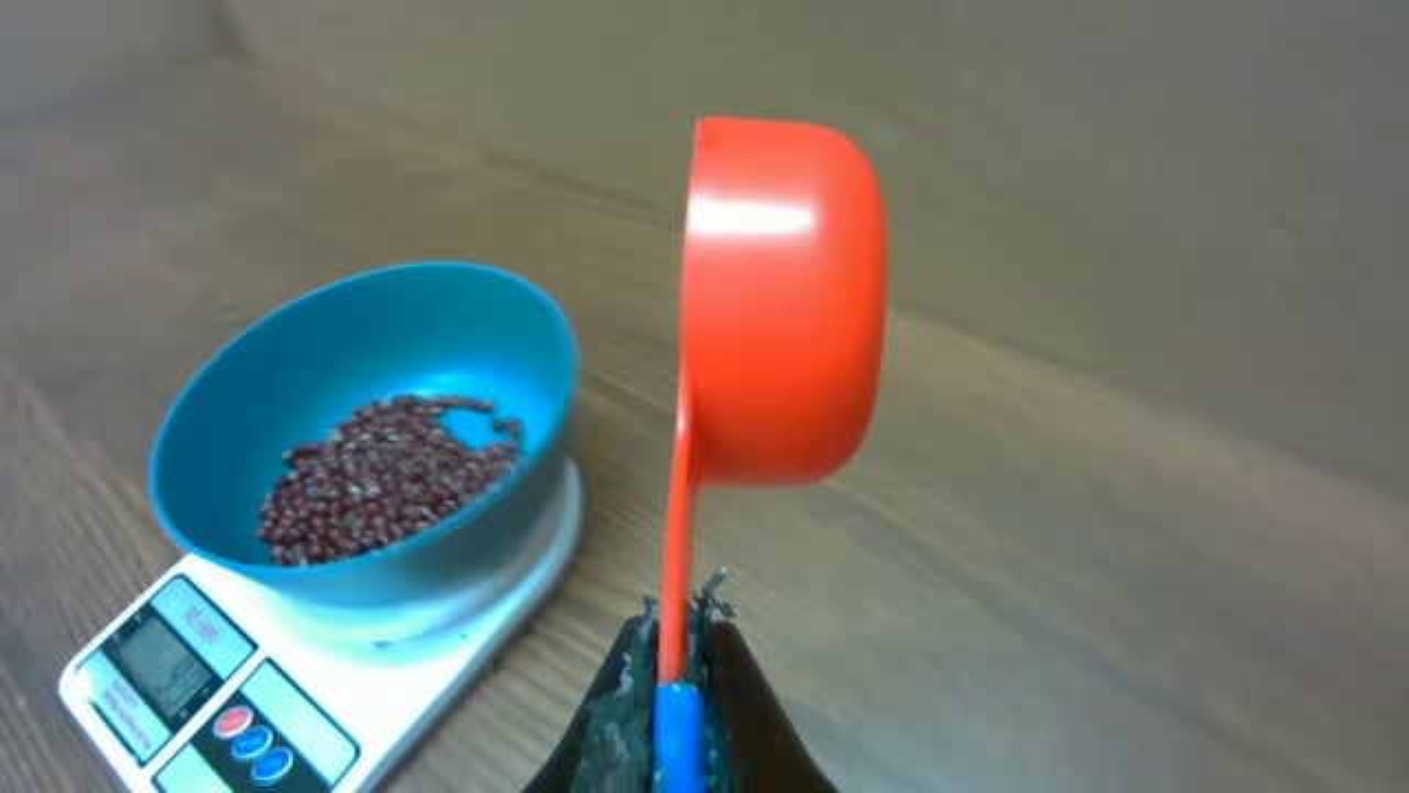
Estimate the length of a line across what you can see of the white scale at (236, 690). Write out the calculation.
Actual size ≈ 19.0 cm
Opposite edges: (78, 721), (535, 608)
Size in the image = √((535 − 78)² + (721 − 608)²) = 471 px
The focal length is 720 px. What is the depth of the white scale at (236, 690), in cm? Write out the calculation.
Depth = focal length × actual size ÷ size in the image = 720 × 19.0 ÷ 471 = 29.0 cm
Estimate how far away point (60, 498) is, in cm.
39.6
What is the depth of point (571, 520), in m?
0.34
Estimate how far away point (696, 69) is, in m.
0.45
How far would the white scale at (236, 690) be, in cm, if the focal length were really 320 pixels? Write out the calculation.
Depth = focal length × actual size ÷ size in the image = 320 × 19.0 ÷ 471 = 12.9 cm
